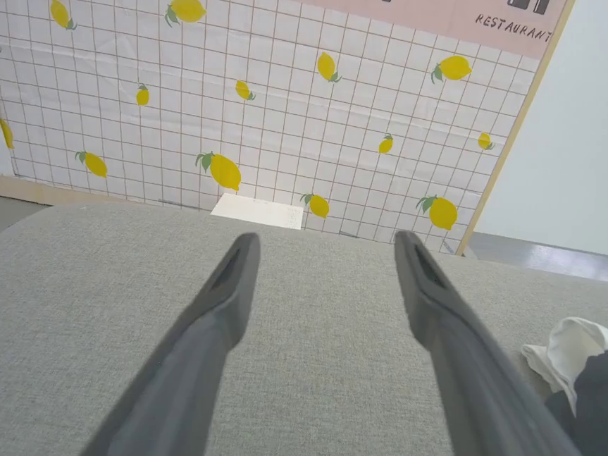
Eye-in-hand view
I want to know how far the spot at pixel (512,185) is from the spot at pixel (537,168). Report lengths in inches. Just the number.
3.4
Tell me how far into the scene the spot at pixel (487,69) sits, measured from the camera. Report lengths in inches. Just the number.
30.2
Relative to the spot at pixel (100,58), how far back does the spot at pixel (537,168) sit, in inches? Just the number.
10.3
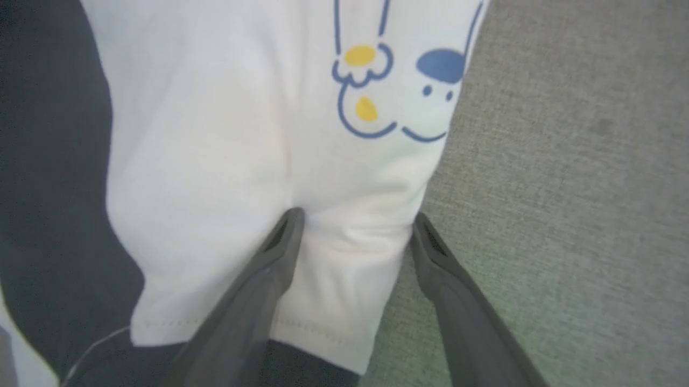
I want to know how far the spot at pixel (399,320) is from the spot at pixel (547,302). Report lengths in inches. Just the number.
1.9
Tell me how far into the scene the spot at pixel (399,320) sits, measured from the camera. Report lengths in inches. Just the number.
3.6
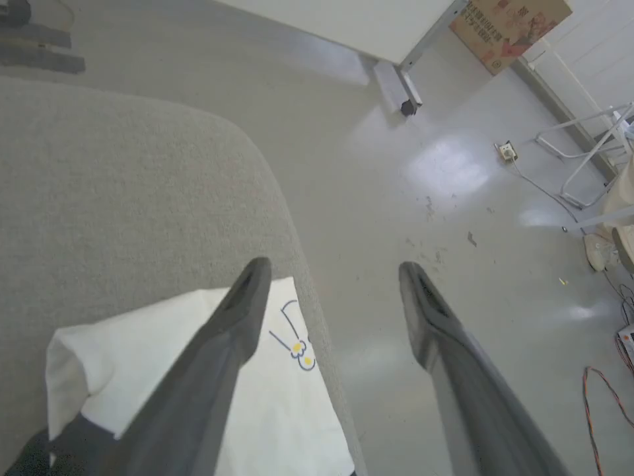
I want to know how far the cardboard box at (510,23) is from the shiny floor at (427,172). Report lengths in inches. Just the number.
58.7
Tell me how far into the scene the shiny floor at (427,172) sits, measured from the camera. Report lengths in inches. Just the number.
48.0
